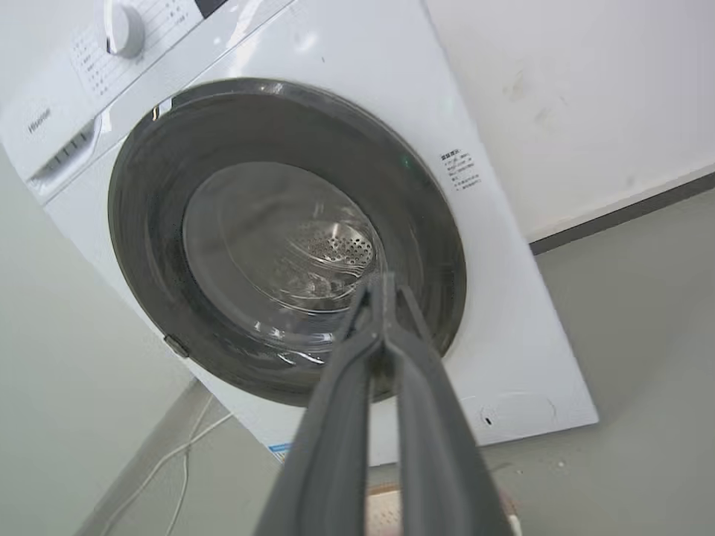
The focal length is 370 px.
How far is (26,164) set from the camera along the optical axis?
0.521 metres

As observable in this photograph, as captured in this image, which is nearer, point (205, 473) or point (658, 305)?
point (658, 305)

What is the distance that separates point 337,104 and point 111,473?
135.9cm

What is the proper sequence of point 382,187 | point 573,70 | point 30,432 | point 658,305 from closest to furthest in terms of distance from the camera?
point 382,187
point 658,305
point 573,70
point 30,432

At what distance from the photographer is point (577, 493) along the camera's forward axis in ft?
1.716

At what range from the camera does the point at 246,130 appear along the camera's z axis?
0.401m

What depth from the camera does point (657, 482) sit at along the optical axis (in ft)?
1.564

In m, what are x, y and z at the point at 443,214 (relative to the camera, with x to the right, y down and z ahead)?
(0.091, -0.058, 0.388)

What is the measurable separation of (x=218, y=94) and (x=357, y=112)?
0.144 meters

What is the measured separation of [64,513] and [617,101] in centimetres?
180.5

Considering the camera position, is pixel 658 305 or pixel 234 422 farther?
pixel 234 422

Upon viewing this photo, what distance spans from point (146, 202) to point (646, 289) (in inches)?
36.86

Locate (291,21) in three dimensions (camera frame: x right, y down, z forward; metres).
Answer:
(-0.067, -0.249, 0.366)

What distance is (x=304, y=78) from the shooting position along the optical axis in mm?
389

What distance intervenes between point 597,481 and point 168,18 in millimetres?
827

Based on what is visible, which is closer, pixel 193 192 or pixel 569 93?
pixel 193 192

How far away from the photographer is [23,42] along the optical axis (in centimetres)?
99.8

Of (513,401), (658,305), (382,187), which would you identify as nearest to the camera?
(382,187)

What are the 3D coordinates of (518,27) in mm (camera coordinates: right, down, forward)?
(360, -540, 789)

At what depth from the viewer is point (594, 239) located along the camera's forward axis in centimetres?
96.7

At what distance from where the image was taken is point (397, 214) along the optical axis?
0.410 meters

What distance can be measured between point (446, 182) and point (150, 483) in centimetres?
135.4

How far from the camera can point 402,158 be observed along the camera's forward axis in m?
0.367
